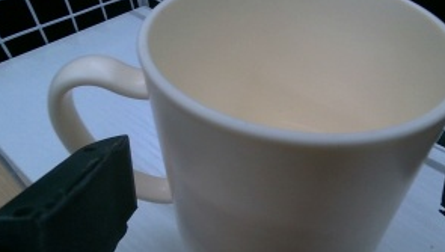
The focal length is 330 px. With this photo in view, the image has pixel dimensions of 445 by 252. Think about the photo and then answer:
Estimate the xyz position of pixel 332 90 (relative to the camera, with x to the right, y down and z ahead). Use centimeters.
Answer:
(4.4, -1.5, 12.7)

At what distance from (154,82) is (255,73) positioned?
0.069 m

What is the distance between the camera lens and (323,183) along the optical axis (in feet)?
0.201

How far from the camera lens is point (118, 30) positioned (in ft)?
0.877

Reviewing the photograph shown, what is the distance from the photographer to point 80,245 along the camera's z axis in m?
0.067

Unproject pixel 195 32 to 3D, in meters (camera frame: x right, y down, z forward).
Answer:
(-0.009, -0.030, 0.108)

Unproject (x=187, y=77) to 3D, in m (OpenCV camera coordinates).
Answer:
(-0.011, -0.016, 0.112)

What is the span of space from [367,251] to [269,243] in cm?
3.6

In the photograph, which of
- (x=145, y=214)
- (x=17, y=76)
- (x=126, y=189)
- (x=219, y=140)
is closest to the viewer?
(x=219, y=140)

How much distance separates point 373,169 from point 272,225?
0.026 metres

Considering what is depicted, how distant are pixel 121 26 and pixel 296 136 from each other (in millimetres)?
251

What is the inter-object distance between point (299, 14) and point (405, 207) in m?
0.100

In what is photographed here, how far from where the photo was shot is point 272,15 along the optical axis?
0.390ft

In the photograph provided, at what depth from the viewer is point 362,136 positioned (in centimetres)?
5.5

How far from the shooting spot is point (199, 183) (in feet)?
0.250

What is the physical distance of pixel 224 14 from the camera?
0.113 metres

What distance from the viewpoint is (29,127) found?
0.191 meters

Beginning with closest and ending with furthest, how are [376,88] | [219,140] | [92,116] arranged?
[219,140], [376,88], [92,116]

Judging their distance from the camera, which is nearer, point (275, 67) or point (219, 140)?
point (219, 140)

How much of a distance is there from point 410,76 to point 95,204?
0.094 metres

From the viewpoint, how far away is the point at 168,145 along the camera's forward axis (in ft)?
0.262

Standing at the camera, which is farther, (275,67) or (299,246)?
(275,67)

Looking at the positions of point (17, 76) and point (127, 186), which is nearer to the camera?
point (127, 186)
